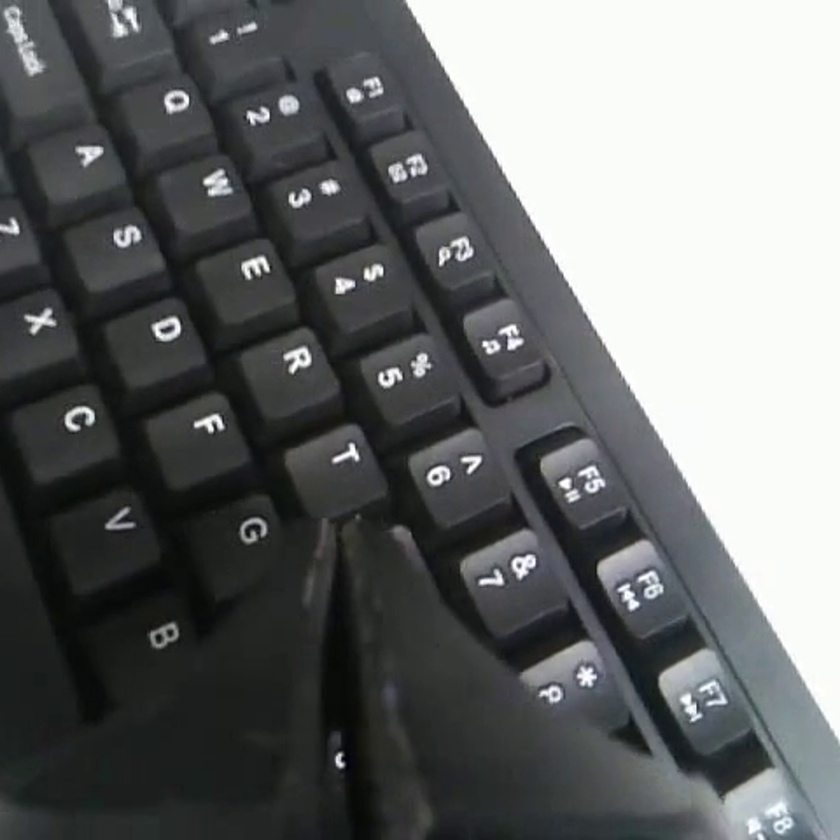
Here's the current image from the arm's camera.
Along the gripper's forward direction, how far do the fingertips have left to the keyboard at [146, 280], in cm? That'd be 4.9 cm.
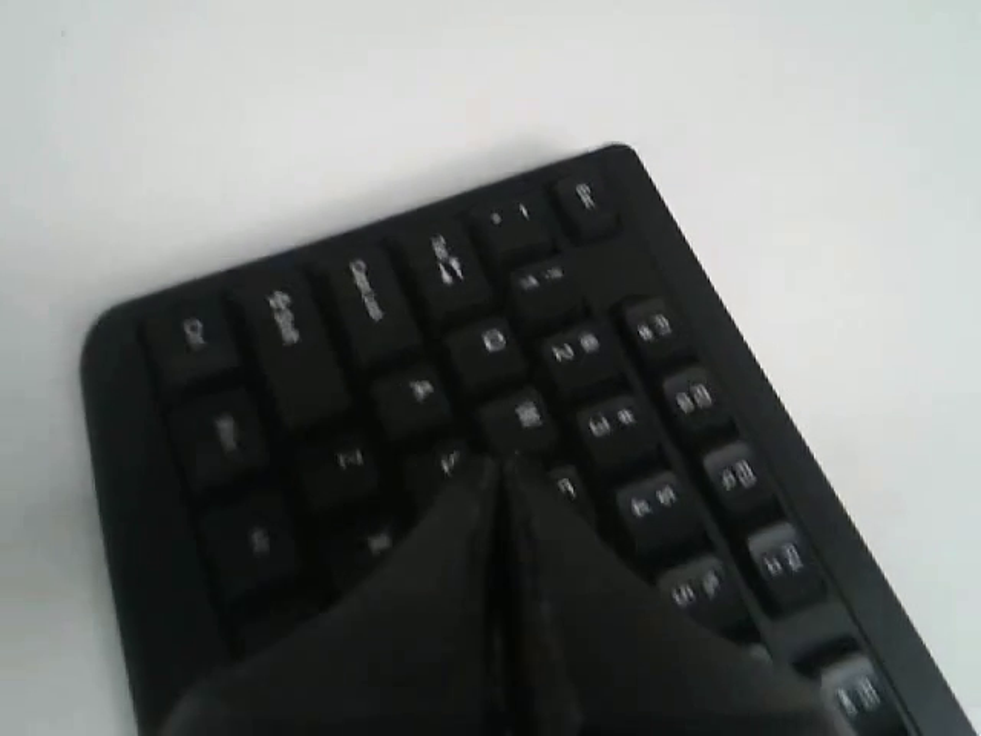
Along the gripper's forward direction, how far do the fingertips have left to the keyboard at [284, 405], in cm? That'd be 4.3 cm.
